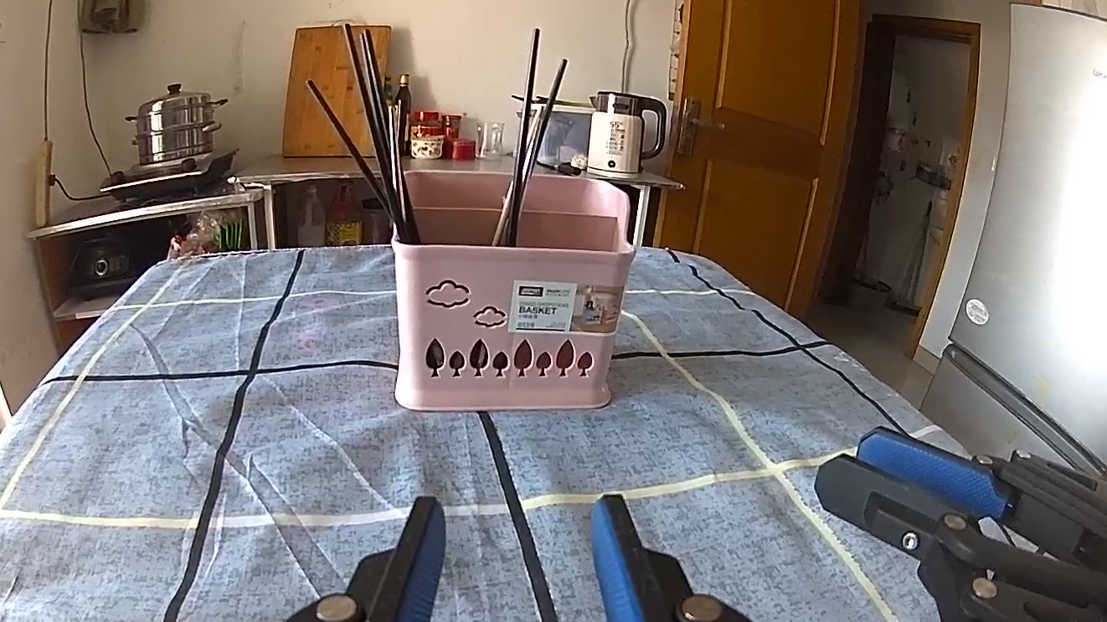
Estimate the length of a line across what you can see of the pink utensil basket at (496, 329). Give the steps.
True size ~ 13.9 cm
Edges: (397, 290), (623, 290)
Size in pixels = 623 - 397 = 226 px
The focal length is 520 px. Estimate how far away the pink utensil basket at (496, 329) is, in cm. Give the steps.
Distance from the camera = focal length * true size / size in pixels = 520 * 13.9 / 226 = 32.0 cm
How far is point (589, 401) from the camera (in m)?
0.351
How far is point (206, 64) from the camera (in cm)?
121.1
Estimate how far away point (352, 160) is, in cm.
134.9
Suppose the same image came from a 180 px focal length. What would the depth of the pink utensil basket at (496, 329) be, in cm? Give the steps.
Distance from the camera = focal length * true size / size in pixels = 180 * 13.9 / 226 = 11.1 cm
